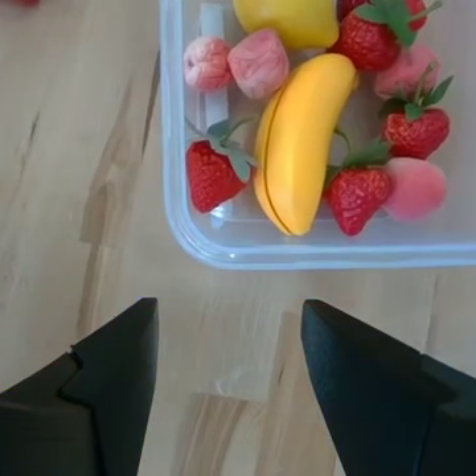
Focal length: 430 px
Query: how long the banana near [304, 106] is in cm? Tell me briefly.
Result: Maybe 8.5 centimeters.
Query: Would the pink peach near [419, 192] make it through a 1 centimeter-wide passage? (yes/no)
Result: No
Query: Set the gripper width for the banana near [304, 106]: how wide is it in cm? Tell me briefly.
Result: Something like 3.5 centimeters.
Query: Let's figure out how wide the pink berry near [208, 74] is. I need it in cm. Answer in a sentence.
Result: I'd put it at 2.1 centimeters.
